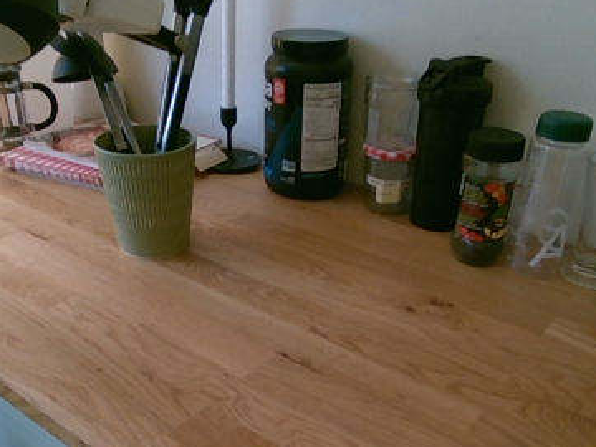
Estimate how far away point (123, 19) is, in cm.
64.9
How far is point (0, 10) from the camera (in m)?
0.507
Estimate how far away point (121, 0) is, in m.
0.643
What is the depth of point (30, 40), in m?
0.539
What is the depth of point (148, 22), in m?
0.666
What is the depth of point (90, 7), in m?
0.637
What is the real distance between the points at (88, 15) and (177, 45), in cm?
18.2
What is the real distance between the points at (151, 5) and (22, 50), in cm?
17.3
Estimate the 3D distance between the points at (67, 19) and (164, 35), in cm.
17.0
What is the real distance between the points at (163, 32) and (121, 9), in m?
0.140
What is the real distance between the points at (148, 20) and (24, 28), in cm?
17.1
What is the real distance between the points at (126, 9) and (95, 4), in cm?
3.1
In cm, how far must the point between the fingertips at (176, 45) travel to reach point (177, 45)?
0.9
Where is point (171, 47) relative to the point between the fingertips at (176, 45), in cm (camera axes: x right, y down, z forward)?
-0.4, 0.8, -1.6
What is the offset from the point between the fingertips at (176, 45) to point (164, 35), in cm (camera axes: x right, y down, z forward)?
-1.0, 0.0, -3.0
